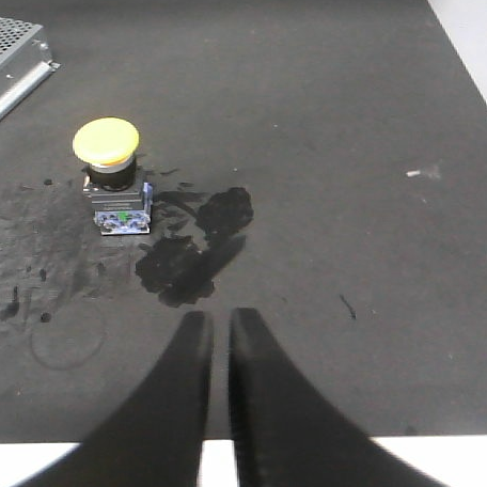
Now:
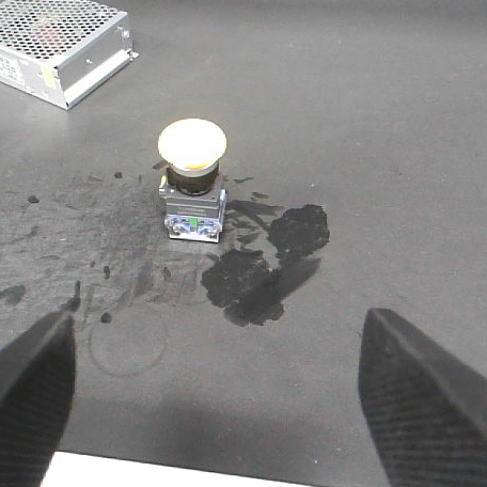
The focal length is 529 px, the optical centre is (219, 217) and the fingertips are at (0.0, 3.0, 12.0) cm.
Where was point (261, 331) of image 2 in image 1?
[194, 309]
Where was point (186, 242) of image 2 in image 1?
[118, 237]
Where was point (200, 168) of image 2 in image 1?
[116, 163]
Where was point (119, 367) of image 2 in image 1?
[61, 361]
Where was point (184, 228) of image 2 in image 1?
[114, 223]
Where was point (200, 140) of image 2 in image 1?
[113, 137]
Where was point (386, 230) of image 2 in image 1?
[305, 201]
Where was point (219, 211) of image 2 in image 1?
[145, 203]
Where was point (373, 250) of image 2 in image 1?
[294, 221]
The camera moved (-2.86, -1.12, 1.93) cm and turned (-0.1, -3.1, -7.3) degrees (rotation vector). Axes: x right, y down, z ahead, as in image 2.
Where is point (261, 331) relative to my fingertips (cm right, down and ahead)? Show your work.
In image 1: (194, 309)
Lens distortion: small
With the camera's turn undone = (194, 309) rotated by (0.1, 3.1, 7.3) degrees = (211, 306)
Disparity in x = 211 - 261 = -50 px
Pixels from centre = 211 - 219 = -8 px
Depth = (focal length × move right - pixels from centre × move ahead) / disparity = (529 × (-2.86) - (-8) × 1.93) / (-50) = (-1512.94 - (-15.44)) / (-50) = -1497.5 / (-50) = 29.9 cm
Right of the camera = (x - centre x) × depth / focal length = (261 - 219) × 29.9 / 529 = 2.4 cm
Down from the camera = (y - centre y) × depth / focal length = (331 - 217) × 29.9 / 529 = 6.4 cm
Offset = (right, down, depth) - fingertips = (2.4, 6.4, 29.9) - (0.0, 3.0, 12.0) = (2.4, 3.4, 17.9) cm
Between the fingers? no
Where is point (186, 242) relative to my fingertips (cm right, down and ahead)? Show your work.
In image 1: (118, 237)
Lens distortion: small
With the camera's turn undone = (118, 237) rotated by (0.1, 3.1, 7.3) degrees = (146, 225)
Disparity in x = 146 - 186 = -40 px
Pixels from centre = 146 - 219 = -73 px
Depth = (focal length × move right - pixels from centre × move ahead) / disparity = (529 × (-2.86) - (-73) × 1.93) / (-40) = (-1512.94 - (-140.89)) / (-40) = -1372.05 / (-40) = 34.3 cm
Right of the camera = (x - centre x) × depth / focal length = (186 - 219) × 34.3 / 529 = -2.1 cm
Down from the camera = (y - centre y) × depth / focal length = (242 - 217) × 34.3 / 529 = 1.6 cm
Offset = (right, down, depth) - fingertips = (-2.1, 1.6, 34.3) - (0.0, 3.0, 12.0) = (-2.1, -1.4, 22.3) cm
Between the fingers? no
